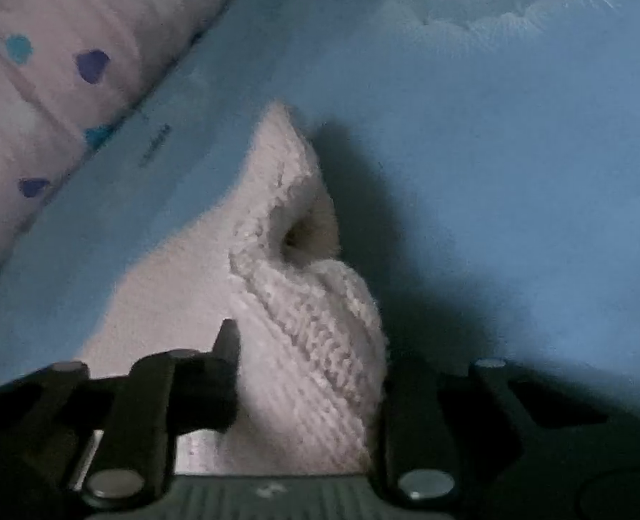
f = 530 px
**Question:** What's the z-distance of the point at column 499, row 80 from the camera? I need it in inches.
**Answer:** I'd say 7in.

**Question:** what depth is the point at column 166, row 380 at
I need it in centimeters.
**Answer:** 9cm or so.

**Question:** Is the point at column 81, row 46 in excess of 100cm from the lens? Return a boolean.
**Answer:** False

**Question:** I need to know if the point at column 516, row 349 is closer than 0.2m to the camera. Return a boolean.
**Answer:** True

